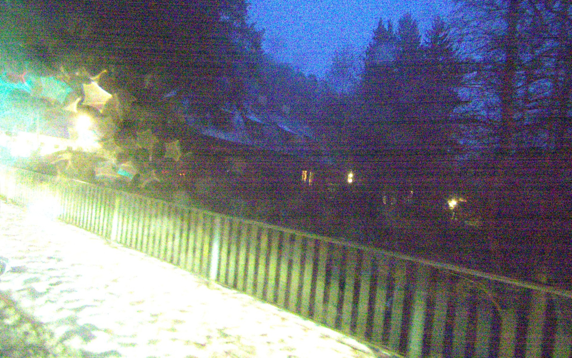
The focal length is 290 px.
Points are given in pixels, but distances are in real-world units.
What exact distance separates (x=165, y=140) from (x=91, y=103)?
391 inches

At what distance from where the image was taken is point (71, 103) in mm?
12862

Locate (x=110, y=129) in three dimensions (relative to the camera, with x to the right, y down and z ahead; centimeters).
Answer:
(-752, -233, 1250)

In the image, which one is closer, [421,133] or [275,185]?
[421,133]

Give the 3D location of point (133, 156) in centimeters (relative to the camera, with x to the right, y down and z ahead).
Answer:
(-678, -130, 1296)

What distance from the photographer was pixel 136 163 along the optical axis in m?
11.3

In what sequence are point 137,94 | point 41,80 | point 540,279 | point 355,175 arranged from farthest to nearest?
1. point 355,175
2. point 41,80
3. point 137,94
4. point 540,279

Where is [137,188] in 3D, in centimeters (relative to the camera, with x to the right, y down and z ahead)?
(-539, 4, 1057)

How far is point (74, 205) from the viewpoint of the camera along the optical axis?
229 inches

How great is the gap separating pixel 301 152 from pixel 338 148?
7872 mm

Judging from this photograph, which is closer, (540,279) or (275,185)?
(540,279)

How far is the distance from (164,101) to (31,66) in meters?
4.17

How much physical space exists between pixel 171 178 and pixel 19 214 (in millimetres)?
5814

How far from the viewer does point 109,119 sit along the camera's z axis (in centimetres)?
1261

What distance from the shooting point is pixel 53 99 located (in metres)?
10.3

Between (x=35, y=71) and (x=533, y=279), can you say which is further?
(x=35, y=71)

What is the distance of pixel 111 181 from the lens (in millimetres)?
9748

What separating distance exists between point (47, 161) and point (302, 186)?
1190 centimetres

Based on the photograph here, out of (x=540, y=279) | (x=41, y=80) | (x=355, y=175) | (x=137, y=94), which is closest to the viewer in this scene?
(x=540, y=279)

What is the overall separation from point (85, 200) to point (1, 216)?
235 centimetres

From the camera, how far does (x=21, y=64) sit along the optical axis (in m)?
9.61

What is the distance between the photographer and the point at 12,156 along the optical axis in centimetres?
1081

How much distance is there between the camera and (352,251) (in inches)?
974
